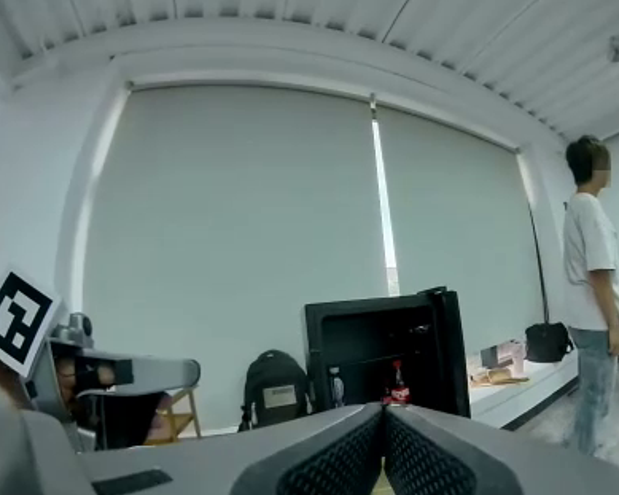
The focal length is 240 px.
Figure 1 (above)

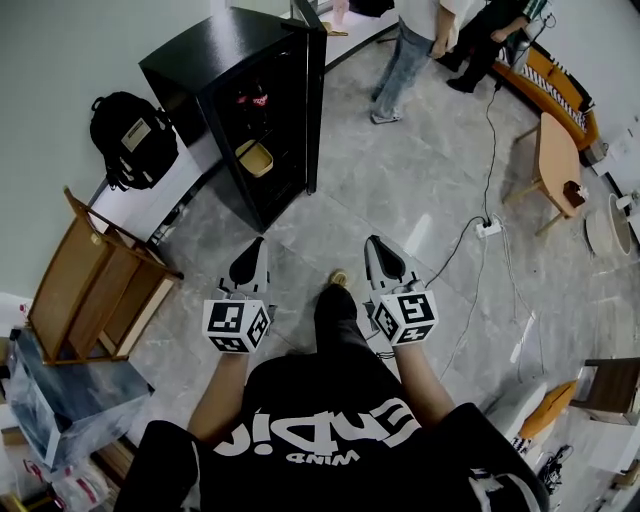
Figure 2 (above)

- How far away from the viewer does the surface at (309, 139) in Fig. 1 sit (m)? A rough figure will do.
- Approximately 1.5 meters.
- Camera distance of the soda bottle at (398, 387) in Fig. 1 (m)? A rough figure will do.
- About 0.6 meters.
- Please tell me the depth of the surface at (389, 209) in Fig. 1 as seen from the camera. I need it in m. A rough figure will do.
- It's roughly 1.5 meters from the lens.
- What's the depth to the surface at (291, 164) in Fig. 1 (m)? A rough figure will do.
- It's 1.5 meters away.
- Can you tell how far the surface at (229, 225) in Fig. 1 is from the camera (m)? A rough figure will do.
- The surface at (229, 225) in Fig. 1 sits about 1.3 meters away.
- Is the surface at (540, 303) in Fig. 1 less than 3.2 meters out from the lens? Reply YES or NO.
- YES
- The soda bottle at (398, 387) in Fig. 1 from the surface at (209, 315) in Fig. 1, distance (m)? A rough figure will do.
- Estimated: 1.0 meters.
